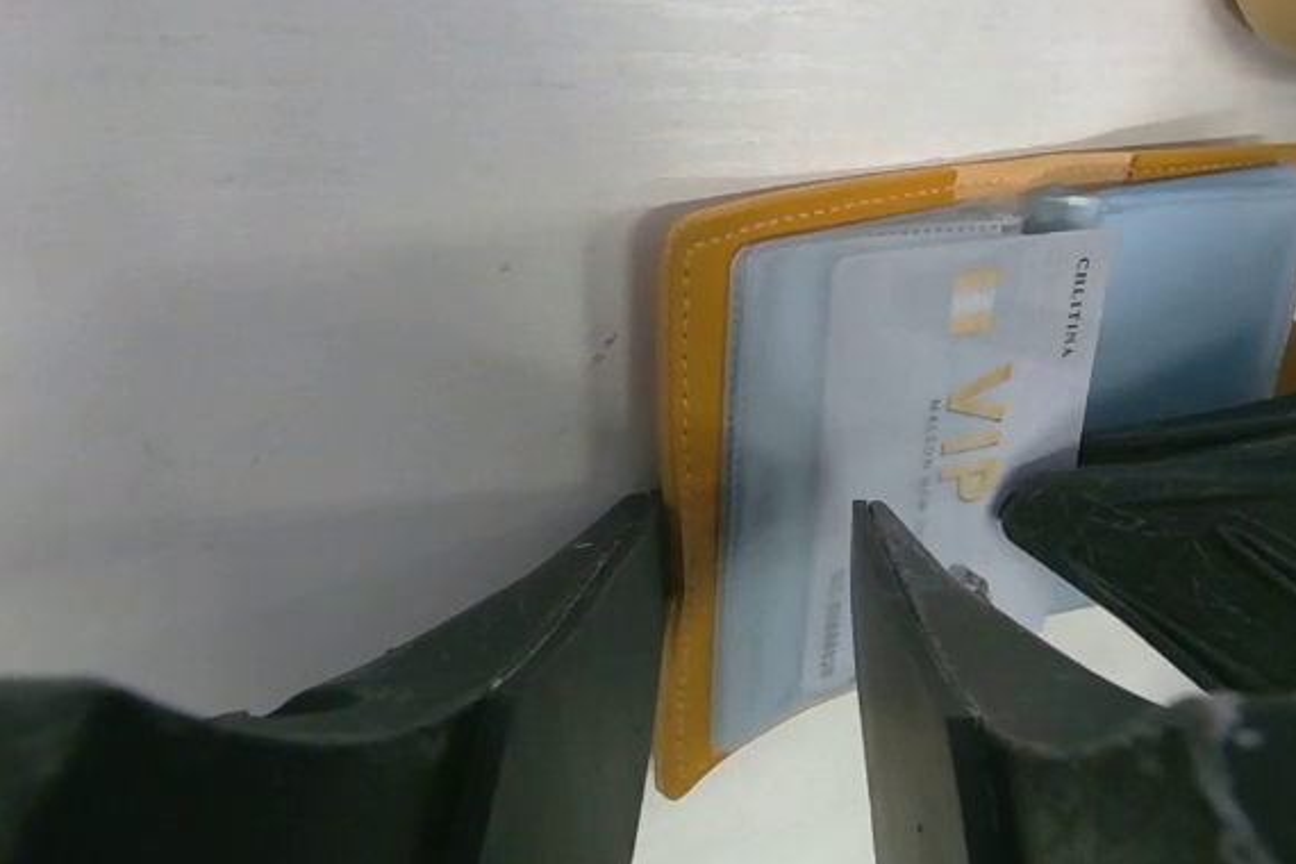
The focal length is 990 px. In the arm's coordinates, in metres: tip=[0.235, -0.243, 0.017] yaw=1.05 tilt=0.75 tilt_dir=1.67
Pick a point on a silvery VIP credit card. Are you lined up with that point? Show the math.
Silvery VIP credit card: at (960, 339)
Going straight down, the gripper lands at: (746, 506)
Gap right in the picture: about 0.040 m
Gap up in the picture: about 0.019 m
Picture right, in the arm's axes = (cos(yaw), sin(yaw)) = (cos(1.05), sin(1.05)) = (0.498, 0.867)
Picture up, in the arm's axes = (-sin(yaw), cos(yaw)) = (-0.867, 0.498)
Move = gap right * picture right + gap up * picture up = 0.040 * (0.498, 0.867) + 0.019 * (-0.867, 0.498) = (0.003, 0.044) m
Goal = tip + move = (0.235, -0.243) + (0.003, 0.044) = (0.238, -0.199) m
Distance to move = sqrt(0.003^2 + 0.044^2) = 0.044 m
Lined up (within 0.02 m)? 0.044 >= 0.02, so no
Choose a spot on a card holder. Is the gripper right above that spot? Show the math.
Card holder: at (835, 203)
Going straight down, the gripper lands at: (746, 506)
Gap right in the picture: about 0.019 m
Gap up in the picture: about 0.043 m
Picture right, in the arm's axes = (cos(yaw), sin(yaw)) = (cos(1.05), sin(1.05)) = (0.498, 0.867)
Picture up, in the arm's axes = (-sin(yaw), cos(yaw)) = (-0.867, 0.498)
Move = gap right * picture right + gap up * picture up = 0.019 * (0.498, 0.867) + 0.043 * (-0.867, 0.498) = (-0.028, 0.038) m
Goal = tip + move = (0.235, -0.243) + (-0.028, 0.038) = (0.207, -0.205) m
Distance to move = sqrt((-0.028)^2 + 0.038^2) = 0.047 m
Lined up (within 0.02 m)? 0.047 >= 0.02, so no
